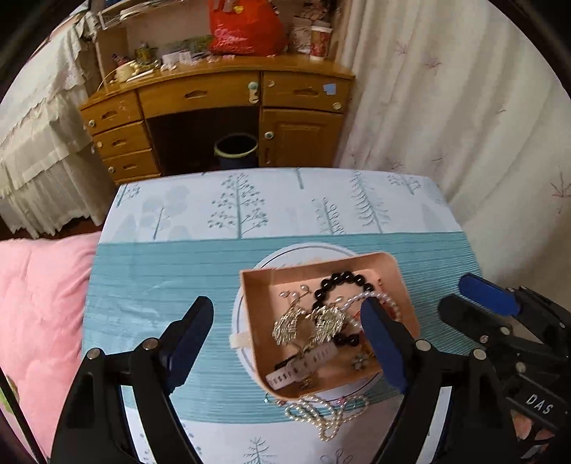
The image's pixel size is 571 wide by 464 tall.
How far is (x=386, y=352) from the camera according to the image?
0.255 ft

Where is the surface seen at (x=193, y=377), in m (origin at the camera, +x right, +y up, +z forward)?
(-0.099, -0.148, 0.192)

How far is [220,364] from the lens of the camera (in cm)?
20.5

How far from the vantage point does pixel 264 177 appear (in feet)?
1.156

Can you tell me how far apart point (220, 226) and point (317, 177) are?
183 millimetres

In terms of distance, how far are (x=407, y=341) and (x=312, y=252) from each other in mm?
215

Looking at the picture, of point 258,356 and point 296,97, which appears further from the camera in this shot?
point 296,97

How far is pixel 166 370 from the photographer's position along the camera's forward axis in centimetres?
6.3

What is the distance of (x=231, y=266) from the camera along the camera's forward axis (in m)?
0.267

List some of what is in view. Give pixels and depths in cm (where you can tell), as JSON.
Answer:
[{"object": "table", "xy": [249, 207], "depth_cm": 31.7}, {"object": "pale watch strap", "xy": [303, 368], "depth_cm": 16.3}, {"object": "pearl necklace", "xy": [321, 415]}, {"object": "pink tray", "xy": [391, 271], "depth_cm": 24.0}, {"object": "white pearl bracelet", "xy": [383, 297]}, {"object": "gold rhinestone hair comb", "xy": [328, 323], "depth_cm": 21.1}]

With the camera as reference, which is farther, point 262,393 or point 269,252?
point 269,252

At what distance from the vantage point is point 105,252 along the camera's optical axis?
256 millimetres

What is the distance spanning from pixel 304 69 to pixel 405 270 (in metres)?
0.729

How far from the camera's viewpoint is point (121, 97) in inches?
21.59

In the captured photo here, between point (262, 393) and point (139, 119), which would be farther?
point (139, 119)

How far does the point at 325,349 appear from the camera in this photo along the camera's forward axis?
6.97 inches

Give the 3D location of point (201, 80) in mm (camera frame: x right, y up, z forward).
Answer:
(-299, 582, 593)

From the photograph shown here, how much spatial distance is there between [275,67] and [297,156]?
427 mm
